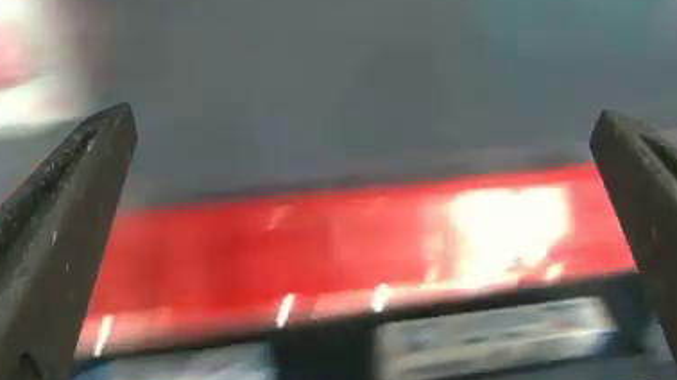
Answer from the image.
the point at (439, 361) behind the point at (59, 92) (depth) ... 0.379 metres
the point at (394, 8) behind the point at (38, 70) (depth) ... 0.090 metres
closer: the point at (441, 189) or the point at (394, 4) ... the point at (441, 189)
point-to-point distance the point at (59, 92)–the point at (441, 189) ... 0.135 metres
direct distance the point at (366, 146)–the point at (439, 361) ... 0.418 metres
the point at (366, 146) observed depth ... 0.208 metres
